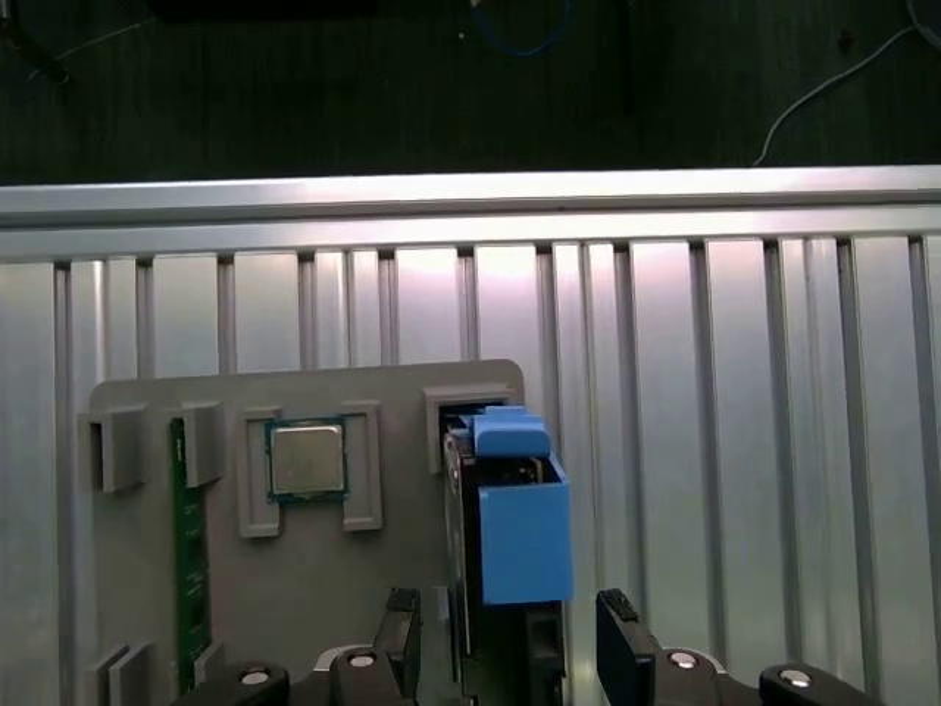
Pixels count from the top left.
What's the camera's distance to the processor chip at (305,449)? Maybe 26 centimeters.
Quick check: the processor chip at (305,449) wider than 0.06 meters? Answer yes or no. No
